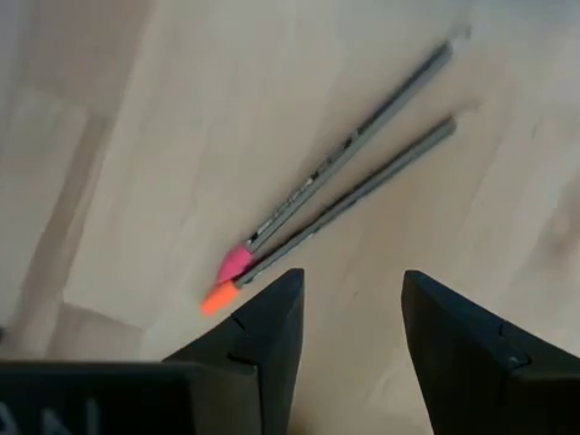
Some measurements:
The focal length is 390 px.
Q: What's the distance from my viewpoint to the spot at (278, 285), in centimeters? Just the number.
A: 9.3
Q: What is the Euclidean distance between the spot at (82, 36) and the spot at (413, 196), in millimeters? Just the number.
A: 181
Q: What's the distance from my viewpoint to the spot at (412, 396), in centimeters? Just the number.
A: 24.3
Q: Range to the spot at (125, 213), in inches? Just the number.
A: 8.4
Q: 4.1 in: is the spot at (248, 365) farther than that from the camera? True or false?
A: false
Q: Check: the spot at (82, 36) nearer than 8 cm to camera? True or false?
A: false
